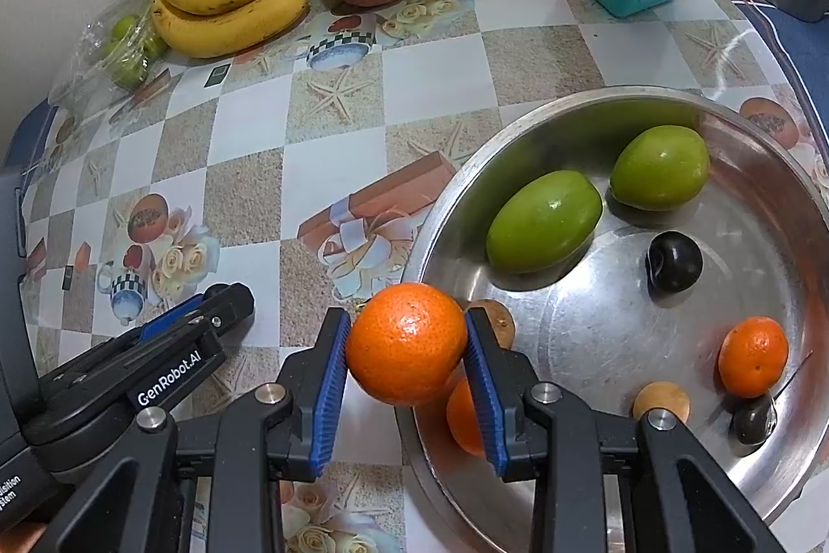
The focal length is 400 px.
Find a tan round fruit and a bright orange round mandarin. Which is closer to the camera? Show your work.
Tan round fruit: at (661, 399), depth: about 12.5 cm
Bright orange round mandarin: at (407, 342), depth: about 9.5 cm
Depths: 9.5 < 12.5
Closer: bright orange round mandarin
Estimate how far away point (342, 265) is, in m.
0.205
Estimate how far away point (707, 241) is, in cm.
15.7
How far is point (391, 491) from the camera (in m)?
0.159
